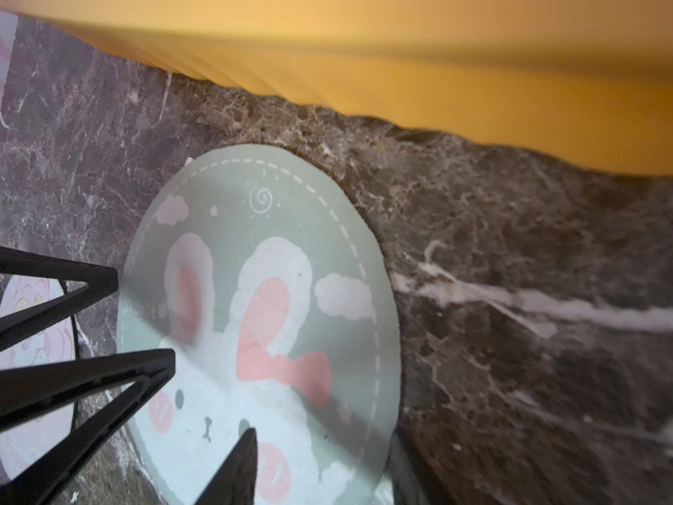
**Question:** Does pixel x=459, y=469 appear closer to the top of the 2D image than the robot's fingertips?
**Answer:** No.

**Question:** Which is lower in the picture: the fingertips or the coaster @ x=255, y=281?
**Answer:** In the picture, the fingertips appear lower than the coaster @ x=255, y=281.

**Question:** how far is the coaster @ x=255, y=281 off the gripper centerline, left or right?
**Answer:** That's 0.036 m to the left.

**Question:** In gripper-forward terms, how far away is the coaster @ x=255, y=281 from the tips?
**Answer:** I'd say 0.051 m.

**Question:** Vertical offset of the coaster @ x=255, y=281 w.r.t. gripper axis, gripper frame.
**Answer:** Approximately 0.017 m up.

